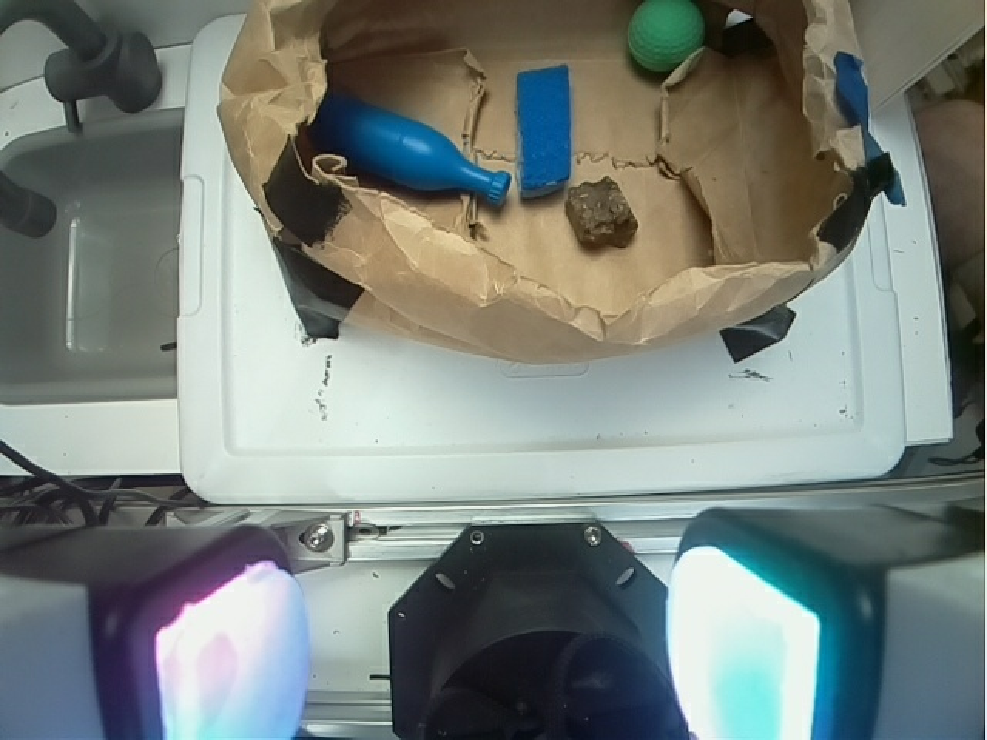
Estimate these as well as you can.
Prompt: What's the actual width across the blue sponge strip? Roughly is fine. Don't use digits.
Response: three centimetres

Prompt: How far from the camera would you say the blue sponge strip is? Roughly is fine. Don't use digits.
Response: twenty-six centimetres

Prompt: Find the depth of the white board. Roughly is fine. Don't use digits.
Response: twenty-seven centimetres

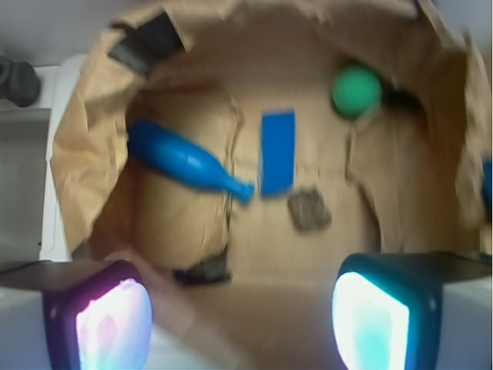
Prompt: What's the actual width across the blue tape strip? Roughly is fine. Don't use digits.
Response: three centimetres

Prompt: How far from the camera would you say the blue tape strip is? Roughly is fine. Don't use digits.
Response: twenty-one centimetres

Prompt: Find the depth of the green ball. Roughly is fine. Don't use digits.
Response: twenty-one centimetres

